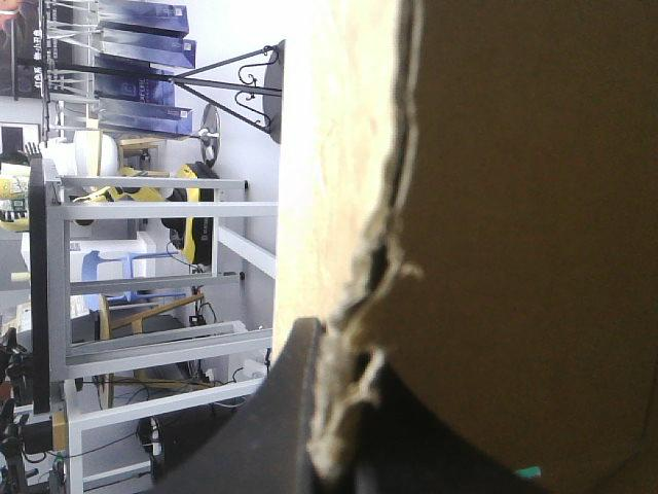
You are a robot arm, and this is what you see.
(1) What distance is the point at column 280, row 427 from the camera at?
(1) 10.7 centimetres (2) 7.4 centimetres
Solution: (2) 7.4 centimetres
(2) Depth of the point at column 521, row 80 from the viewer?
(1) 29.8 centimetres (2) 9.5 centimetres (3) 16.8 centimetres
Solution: (2) 9.5 centimetres
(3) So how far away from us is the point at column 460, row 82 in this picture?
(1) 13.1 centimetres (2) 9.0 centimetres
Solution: (2) 9.0 centimetres
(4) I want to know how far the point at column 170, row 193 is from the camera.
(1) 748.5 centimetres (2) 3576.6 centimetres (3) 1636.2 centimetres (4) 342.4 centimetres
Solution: (4) 342.4 centimetres
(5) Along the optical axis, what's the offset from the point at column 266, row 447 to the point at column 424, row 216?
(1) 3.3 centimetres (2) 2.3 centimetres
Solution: (2) 2.3 centimetres
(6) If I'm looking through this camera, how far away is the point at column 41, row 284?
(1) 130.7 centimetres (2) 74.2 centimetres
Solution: (1) 130.7 centimetres
